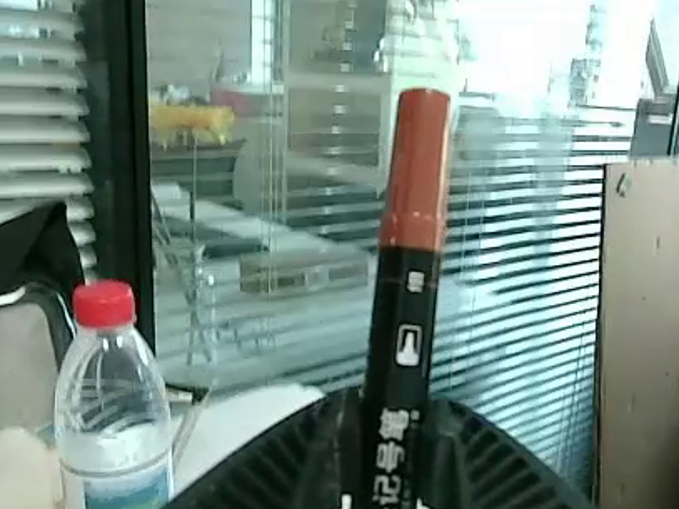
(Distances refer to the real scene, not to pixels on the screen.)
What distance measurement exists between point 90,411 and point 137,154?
11.47 inches

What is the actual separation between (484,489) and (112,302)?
0.320 metres

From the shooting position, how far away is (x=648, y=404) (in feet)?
3.681

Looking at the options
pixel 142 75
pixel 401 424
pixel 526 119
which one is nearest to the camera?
pixel 401 424

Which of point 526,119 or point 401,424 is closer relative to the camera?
point 401,424

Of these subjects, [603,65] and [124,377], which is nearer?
[124,377]

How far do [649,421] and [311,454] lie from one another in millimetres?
1147

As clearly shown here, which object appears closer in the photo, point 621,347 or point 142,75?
point 142,75

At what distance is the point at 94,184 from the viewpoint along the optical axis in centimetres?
64.0

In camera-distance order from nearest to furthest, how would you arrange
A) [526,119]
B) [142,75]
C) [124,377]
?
[124,377]
[142,75]
[526,119]

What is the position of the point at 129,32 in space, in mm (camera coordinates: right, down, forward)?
(-164, -175, 627)

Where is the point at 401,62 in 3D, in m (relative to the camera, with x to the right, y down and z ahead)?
(0.071, -0.219, 0.871)

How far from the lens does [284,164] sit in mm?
803

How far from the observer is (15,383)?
19.68 inches

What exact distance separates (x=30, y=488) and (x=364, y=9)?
1.890 feet

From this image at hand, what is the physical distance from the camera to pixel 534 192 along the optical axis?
1.074 meters

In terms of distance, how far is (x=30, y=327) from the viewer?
0.508 meters

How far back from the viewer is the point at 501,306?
1.074 metres

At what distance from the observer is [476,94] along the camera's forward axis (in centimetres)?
96.1

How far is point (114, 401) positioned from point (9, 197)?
275mm

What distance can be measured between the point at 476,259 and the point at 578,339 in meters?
0.304

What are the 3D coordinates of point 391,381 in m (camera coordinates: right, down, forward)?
(0.009, 0.023, 0.133)

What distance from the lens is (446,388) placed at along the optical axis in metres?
1.031
